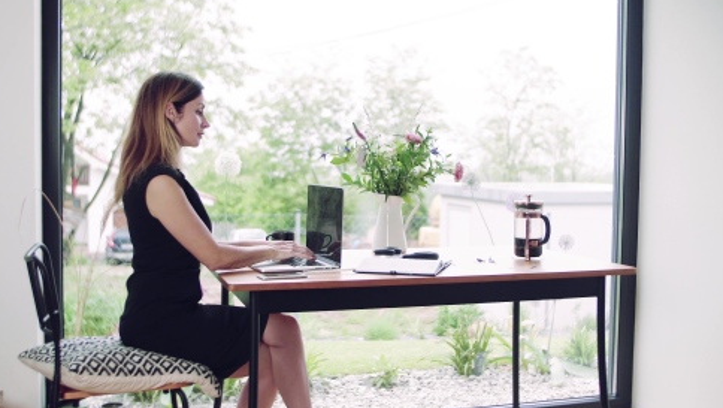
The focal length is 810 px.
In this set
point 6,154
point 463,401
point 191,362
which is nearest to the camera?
point 191,362

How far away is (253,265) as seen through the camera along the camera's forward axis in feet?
8.22

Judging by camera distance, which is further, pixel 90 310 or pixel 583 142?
pixel 583 142

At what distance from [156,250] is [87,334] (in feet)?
2.52

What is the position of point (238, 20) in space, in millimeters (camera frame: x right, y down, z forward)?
(-460, -686, 3041)

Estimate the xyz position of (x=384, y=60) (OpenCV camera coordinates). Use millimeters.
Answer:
(92, -570, 3229)

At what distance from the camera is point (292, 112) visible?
3.12m

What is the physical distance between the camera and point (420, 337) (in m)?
3.34

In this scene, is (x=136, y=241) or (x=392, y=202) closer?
(x=136, y=241)

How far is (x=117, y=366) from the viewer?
7.18 feet

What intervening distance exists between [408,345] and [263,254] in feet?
3.52

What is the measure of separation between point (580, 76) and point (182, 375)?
2170 mm

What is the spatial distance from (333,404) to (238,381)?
396 mm

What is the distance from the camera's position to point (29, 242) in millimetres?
2706

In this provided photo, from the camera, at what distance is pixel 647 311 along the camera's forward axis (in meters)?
3.47

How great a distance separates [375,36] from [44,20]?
47.8 inches

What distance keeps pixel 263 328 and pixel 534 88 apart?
171cm

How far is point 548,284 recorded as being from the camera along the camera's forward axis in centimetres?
261

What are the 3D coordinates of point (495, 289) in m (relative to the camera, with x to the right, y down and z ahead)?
(0.42, 0.27, 2.55)

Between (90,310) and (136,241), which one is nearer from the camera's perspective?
(136,241)

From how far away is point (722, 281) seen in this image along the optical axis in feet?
10.0

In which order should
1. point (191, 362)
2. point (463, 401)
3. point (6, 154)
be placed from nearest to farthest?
point (191, 362)
point (6, 154)
point (463, 401)

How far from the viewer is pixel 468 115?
3337 millimetres
